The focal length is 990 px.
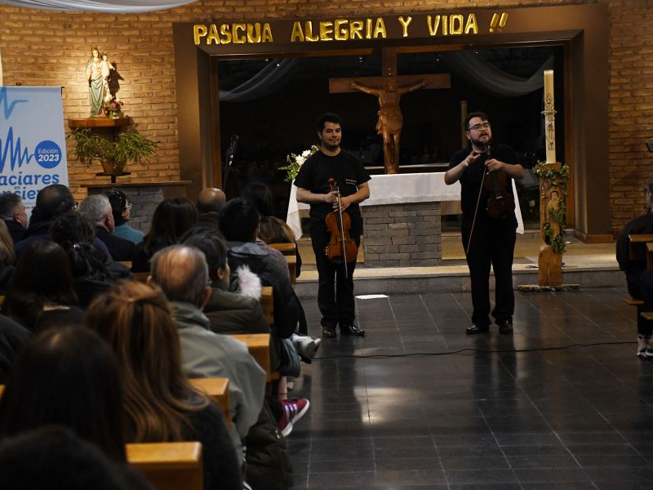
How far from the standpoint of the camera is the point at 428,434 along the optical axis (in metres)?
4.88

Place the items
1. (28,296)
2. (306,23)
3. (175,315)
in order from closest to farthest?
(175,315) < (28,296) < (306,23)

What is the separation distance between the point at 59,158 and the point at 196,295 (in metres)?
5.37

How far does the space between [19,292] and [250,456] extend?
3.26ft

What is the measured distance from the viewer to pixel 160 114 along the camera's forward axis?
42.0 ft

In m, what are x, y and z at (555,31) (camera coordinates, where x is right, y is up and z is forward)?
(2.86, 2.67, 12.49)

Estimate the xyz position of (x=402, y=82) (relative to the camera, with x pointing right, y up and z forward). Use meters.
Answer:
(0.92, 1.99, 12.16)

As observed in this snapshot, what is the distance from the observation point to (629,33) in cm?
1262

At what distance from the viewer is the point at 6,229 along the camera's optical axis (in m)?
5.00

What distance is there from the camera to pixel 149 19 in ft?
41.5

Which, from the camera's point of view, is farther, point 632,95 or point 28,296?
point 632,95

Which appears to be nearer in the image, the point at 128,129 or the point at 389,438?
the point at 389,438

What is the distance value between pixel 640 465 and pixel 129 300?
2.85 m

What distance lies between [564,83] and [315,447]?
9529 millimetres

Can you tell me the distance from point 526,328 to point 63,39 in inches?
305

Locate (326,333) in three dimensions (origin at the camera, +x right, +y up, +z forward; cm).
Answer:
(0, -66, 741)

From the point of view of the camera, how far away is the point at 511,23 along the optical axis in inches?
491

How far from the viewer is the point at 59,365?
4.47 feet

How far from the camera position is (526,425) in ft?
16.3

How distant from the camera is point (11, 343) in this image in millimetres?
3168

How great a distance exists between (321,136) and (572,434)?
3189 millimetres

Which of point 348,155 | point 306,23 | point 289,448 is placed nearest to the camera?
point 289,448

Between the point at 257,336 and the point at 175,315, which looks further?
the point at 257,336
